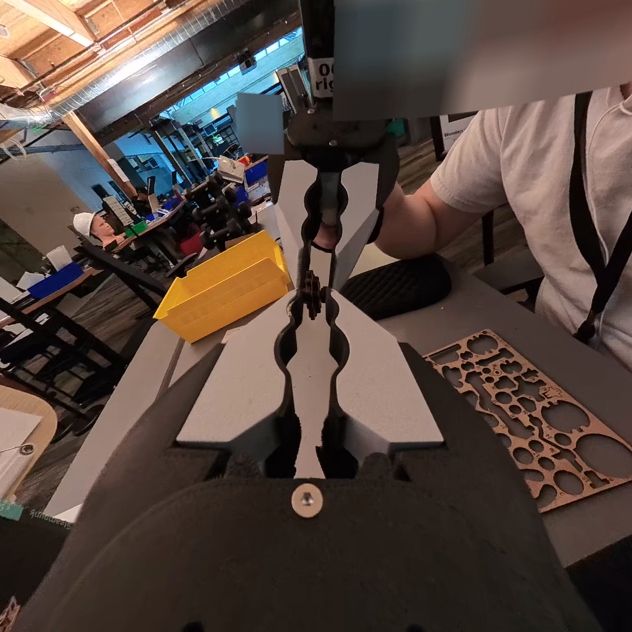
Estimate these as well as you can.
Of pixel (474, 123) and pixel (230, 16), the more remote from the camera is pixel (230, 16).
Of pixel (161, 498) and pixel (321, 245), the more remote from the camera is pixel (321, 245).
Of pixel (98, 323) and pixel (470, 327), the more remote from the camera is pixel (98, 323).
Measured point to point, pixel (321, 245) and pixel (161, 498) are 9.2 inches apart.
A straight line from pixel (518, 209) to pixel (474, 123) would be 4.9 inches long.
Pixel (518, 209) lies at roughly 12.9 inches from the camera.
